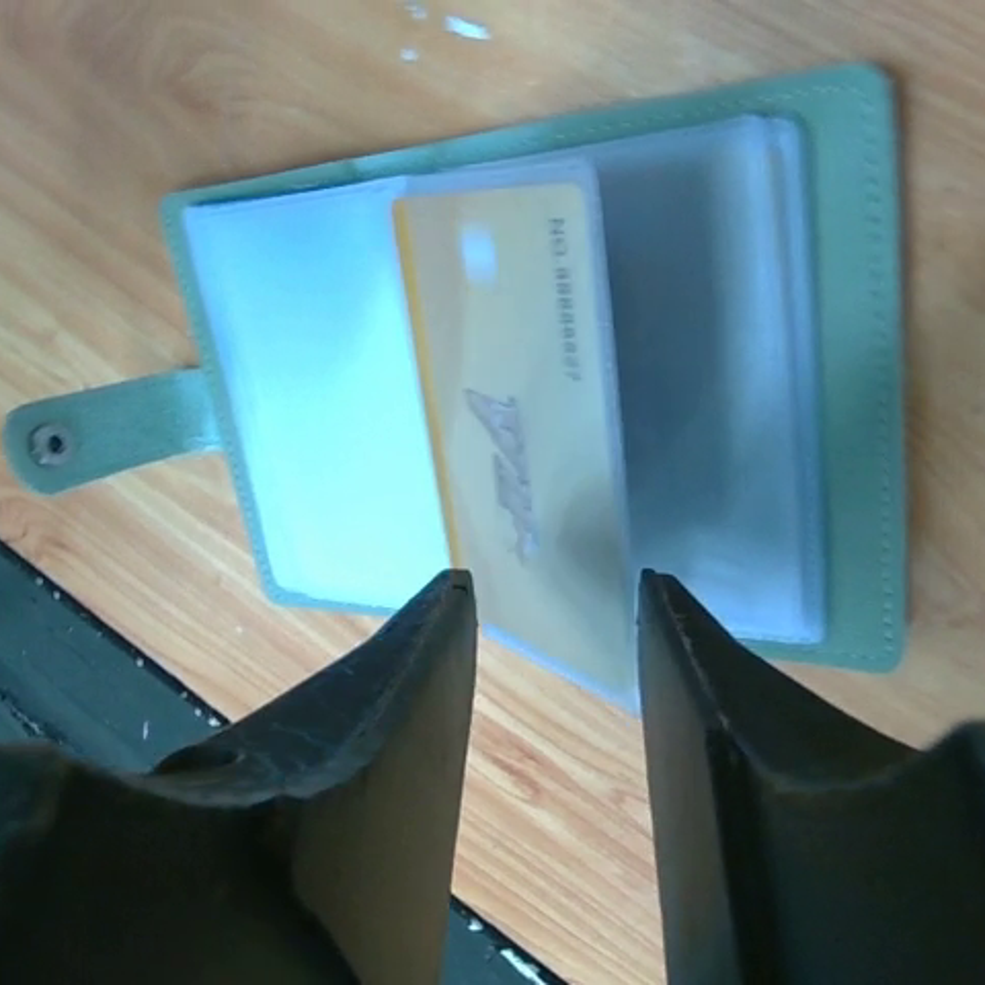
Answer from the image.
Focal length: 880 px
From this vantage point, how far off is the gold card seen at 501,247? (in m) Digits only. 0.143
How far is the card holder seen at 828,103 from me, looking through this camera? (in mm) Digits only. 135
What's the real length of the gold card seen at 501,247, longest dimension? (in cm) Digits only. 8.6
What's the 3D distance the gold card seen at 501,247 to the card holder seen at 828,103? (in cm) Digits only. 5.5
